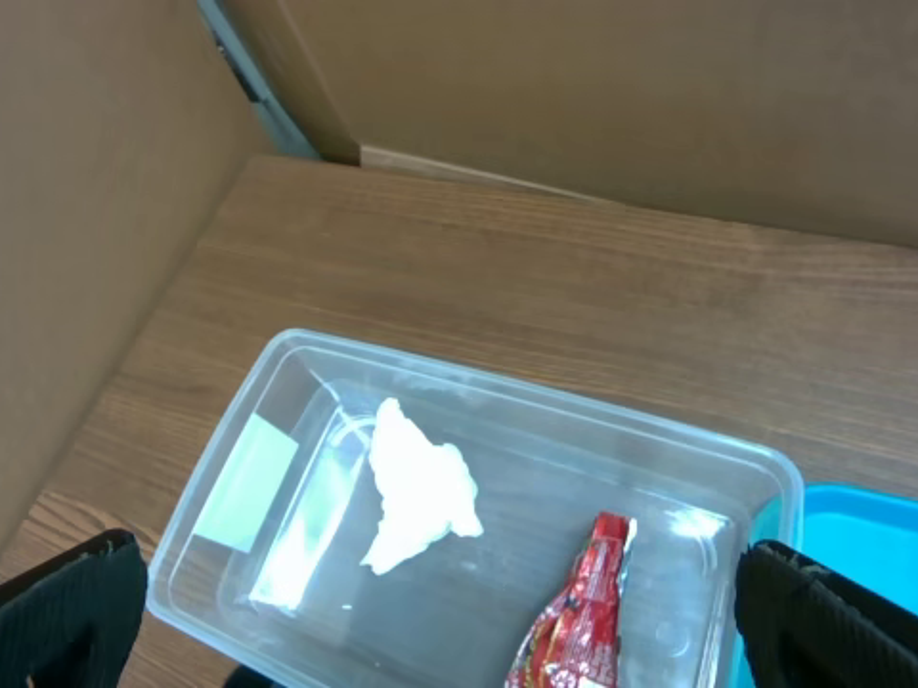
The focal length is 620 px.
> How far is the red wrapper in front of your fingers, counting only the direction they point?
approximately 16.6 centimeters
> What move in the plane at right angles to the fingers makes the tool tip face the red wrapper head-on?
right: 7.2 centimeters, then down: 23.1 centimeters
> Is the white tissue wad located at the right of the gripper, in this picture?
no
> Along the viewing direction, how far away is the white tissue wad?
approximately 39.3 centimeters
